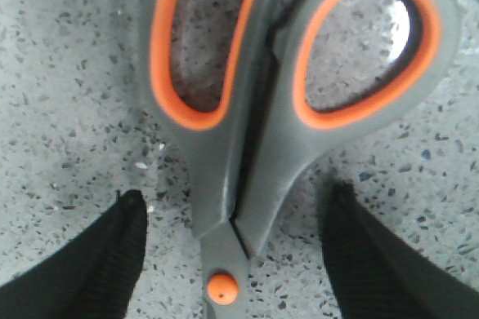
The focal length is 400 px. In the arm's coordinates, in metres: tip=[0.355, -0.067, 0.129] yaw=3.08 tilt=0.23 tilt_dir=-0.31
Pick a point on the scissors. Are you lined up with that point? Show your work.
Scissors: pixel (235, 202)
Spot straight below the gripper: (243, 203)
Offset right in the image ≈ -0.003 m
Offset up in the image ≈ 0.000 m
Image right, in the arm's axes = (cos(yaw), sin(yaw)) = (cos(3.08), sin(3.08)) = (-0.998, 0.062)
Image up, in the arm's axes = (-sin(yaw), cos(yaw)) = (-0.062, -0.998)
Move = offset right × image right + offset up × image up = -0.003 × (-0.998, 0.062) + 0.000 × (-0.062, -0.998) = (0.003, 0.000) m
Target = tip + move = (0.355, -0.067) + (0.003, 0.000) = (0.358, -0.067) m
Distance to move = √(0.003² + 0.000²) = 0.003 m
Lined up (within 0.02 m)? 0.003 < 0.02, so yes
